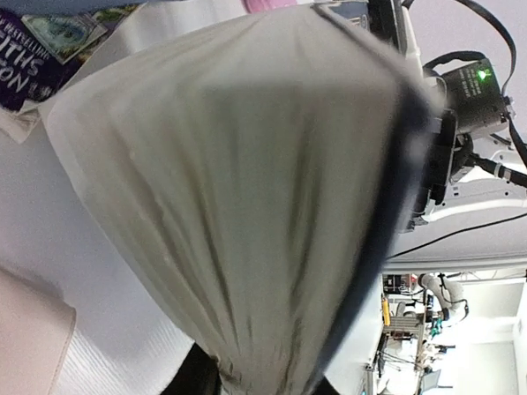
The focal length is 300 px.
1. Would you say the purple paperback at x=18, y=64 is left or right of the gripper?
The purple paperback at x=18, y=64 is positioned to the gripper's left.
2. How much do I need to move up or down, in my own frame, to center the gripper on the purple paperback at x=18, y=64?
Viewed through the wrist-mounted camera, the purple paperback at x=18, y=64 is displaced vertically from the gripper's boresight by 9cm up.
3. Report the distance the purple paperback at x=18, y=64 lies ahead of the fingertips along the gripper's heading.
In the gripper's forward direction, the gap from the tips to the purple paperback at x=18, y=64 measures 6cm.
